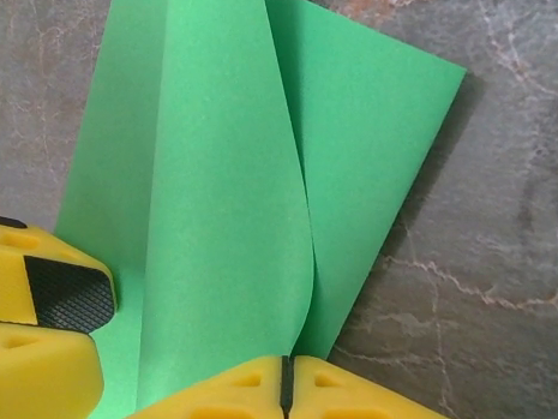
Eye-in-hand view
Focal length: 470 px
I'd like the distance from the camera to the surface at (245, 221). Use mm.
approx. 94 mm
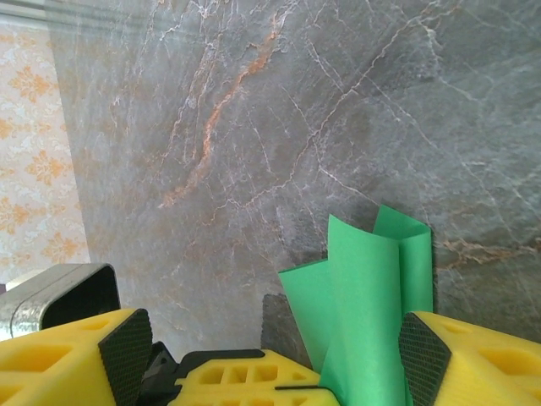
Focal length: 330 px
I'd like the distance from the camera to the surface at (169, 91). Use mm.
approx. 215 mm
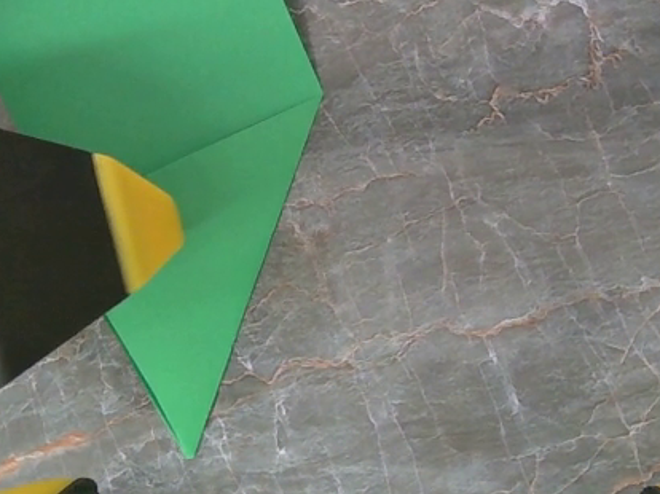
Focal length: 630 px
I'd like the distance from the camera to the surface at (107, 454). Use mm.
approx. 233 mm
